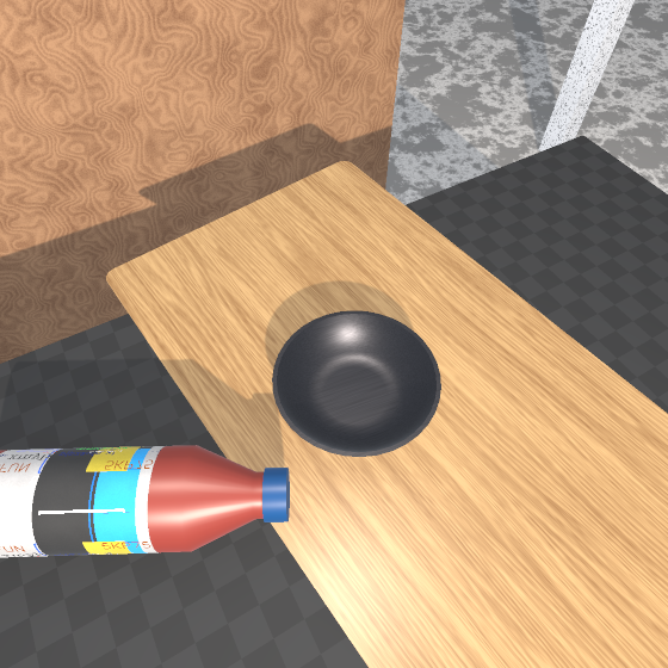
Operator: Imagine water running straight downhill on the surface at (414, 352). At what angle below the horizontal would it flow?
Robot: 57°.
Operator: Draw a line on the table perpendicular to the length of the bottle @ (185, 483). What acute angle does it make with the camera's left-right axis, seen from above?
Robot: 88°.
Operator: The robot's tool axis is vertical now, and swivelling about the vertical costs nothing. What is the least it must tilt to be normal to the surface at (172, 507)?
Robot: 29°.
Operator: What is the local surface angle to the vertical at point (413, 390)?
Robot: 48°.
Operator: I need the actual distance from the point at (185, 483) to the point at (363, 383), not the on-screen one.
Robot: 14cm.
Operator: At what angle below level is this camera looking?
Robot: 54°.
